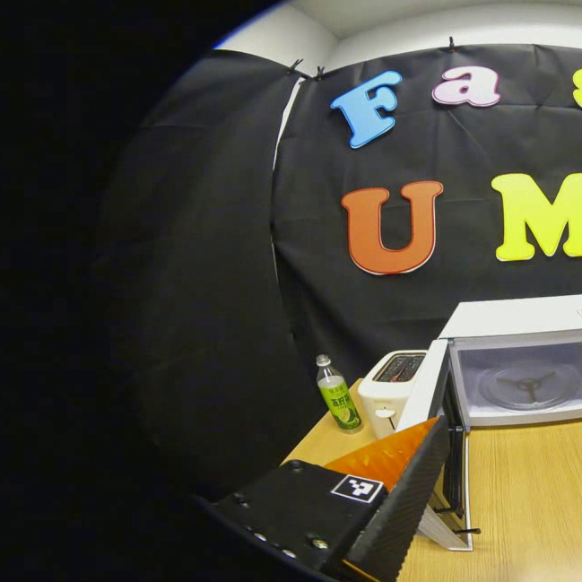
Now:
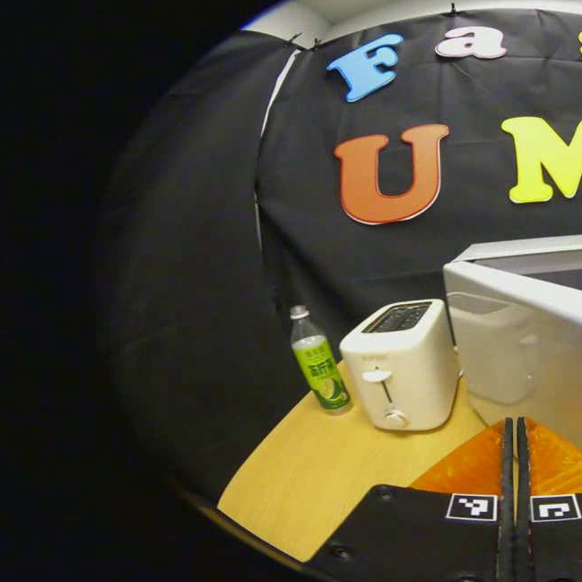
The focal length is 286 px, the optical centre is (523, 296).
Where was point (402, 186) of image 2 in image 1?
[402, 241]
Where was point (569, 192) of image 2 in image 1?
[550, 251]
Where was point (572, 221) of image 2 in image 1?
[551, 279]
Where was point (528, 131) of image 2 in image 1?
[515, 190]
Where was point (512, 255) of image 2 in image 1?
[483, 335]
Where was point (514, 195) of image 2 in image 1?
[500, 254]
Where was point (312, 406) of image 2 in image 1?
[331, 425]
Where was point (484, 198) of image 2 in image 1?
[474, 255]
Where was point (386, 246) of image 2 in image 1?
[389, 293]
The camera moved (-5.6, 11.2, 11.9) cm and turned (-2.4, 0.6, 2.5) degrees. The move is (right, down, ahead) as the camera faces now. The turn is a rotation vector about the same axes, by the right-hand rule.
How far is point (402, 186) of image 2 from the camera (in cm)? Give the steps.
In image 1: (402, 241)
Lens distortion: too large to triangulate
Depth ≈ 59.7 cm
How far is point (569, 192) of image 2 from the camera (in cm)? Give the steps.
In image 1: (550, 251)
Lens distortion: too large to triangulate
Depth ≈ 67.8 cm
